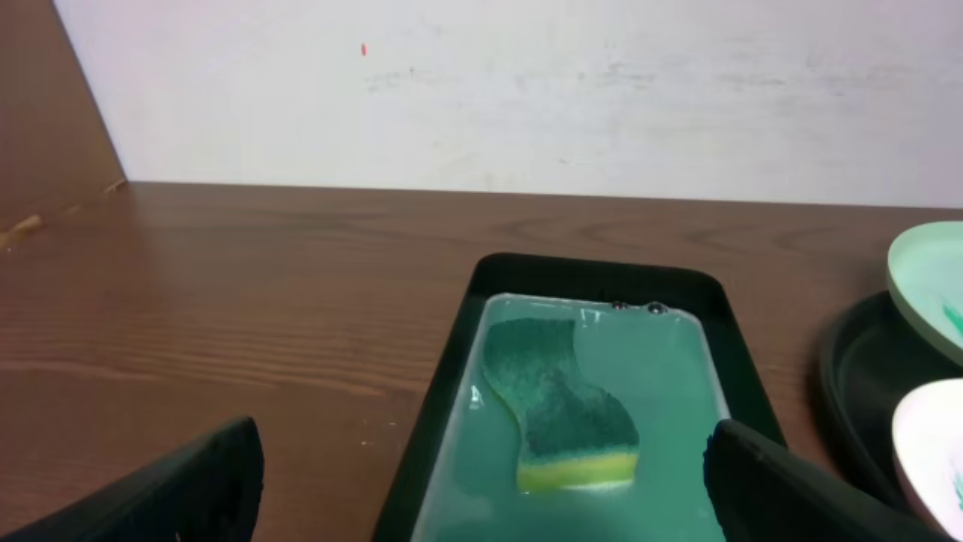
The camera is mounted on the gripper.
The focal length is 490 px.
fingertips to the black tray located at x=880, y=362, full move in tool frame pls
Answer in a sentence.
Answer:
Go 28.0 cm to the right, 13.5 cm down and 20.9 cm forward.
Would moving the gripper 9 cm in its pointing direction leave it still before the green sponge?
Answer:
Yes.
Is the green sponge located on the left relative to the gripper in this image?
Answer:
No.
